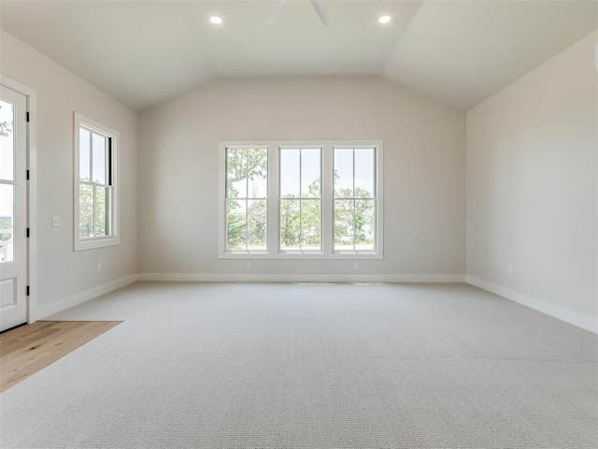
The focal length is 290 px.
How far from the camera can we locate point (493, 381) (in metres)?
2.03

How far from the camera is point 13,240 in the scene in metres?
3.06

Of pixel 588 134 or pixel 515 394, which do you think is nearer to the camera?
pixel 515 394

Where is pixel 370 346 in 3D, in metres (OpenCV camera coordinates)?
(0.62, 1.07, 2.58)

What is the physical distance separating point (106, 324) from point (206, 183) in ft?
9.13

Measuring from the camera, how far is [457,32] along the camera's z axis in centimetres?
354

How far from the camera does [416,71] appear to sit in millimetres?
4621

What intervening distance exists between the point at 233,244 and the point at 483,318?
12.8 ft

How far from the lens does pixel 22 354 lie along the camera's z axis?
2469mm

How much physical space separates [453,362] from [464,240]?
11.4 feet

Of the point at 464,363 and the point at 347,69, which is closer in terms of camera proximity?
the point at 464,363

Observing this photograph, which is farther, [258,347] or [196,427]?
[258,347]

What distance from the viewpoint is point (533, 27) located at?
10.2ft

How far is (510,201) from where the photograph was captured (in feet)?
13.6

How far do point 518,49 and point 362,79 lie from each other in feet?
7.62

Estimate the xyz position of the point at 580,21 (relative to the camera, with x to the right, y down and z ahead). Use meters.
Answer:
(2.75, -1.98, 2.88)

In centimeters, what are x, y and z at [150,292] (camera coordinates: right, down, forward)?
(-225, 103, 448)

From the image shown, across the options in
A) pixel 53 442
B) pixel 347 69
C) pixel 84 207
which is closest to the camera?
pixel 53 442

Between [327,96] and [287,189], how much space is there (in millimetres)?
1767

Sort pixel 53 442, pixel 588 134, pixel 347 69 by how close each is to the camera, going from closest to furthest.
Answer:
pixel 53 442
pixel 588 134
pixel 347 69

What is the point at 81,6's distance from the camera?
3035 millimetres

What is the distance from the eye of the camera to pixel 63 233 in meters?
3.65

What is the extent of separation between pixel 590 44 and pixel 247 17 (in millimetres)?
3715
